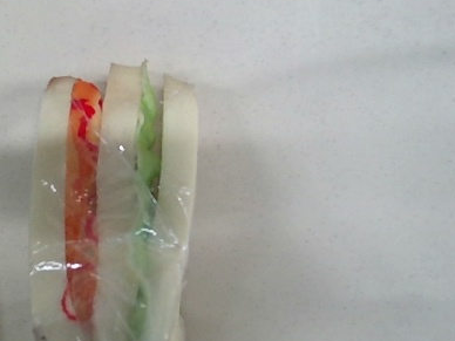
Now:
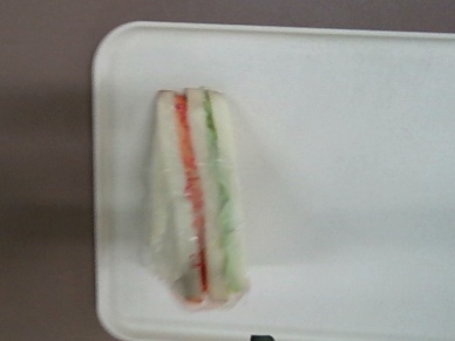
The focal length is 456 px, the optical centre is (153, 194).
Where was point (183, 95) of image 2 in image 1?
[95, 82]
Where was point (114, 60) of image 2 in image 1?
out of view
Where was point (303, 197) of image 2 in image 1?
[347, 276]
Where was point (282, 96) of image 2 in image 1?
[287, 76]
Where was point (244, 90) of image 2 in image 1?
[211, 69]
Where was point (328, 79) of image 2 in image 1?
[381, 33]
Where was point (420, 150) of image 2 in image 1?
out of view
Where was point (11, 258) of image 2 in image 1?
out of view
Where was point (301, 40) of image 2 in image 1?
out of view
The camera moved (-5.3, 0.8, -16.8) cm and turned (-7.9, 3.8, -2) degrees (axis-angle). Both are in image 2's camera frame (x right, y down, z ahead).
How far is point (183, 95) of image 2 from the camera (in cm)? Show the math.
Match in image 1: (95, 82)
Lens distortion: small
Without the rotation = (95, 82) rotated by (7.9, -3.8, 2) degrees = (66, 8)
Shift in x = 66 - 183 = -117 px
Pixels from centre = 66 - 153 = -87 px
Depth = (focal length × move right - pixels from centre × move ahead) / shift = (456 × (-5.3) - (-87) × (-16.8)) / (-117) = (-2416.8 - 1461.6) / (-117) = -3878.4 / (-117) = 33.1 cm
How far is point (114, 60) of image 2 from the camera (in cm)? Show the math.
Match in image 1: out of view, so can't triangulate
Estimated depth ≈ 32.4 cm
